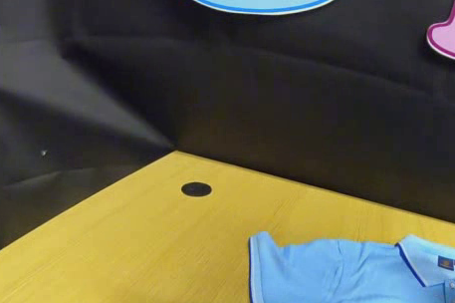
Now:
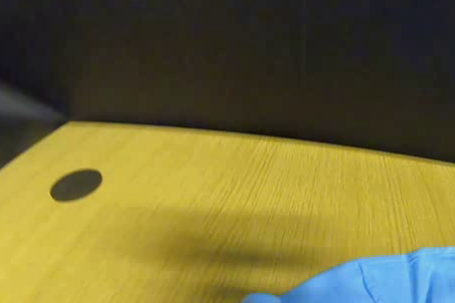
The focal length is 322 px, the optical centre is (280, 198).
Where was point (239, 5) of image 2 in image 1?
[300, 119]
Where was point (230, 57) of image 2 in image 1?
[291, 141]
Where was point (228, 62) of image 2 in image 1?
[289, 143]
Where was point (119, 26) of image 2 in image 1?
[238, 113]
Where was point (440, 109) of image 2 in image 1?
[391, 177]
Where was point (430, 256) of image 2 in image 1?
[372, 245]
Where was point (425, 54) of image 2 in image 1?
[383, 150]
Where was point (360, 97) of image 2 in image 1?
[350, 168]
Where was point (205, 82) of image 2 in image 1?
[275, 150]
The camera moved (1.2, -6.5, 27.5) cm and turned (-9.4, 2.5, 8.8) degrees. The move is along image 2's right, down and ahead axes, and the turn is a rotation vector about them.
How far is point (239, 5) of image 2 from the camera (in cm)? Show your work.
In image 1: (300, 119)
Lens distortion: too large to triangulate
Estimated depth ≈ 19.2 cm
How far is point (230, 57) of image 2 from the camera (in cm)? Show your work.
In image 1: (291, 141)
Lens distortion: too large to triangulate
Estimated depth ≈ 23.4 cm
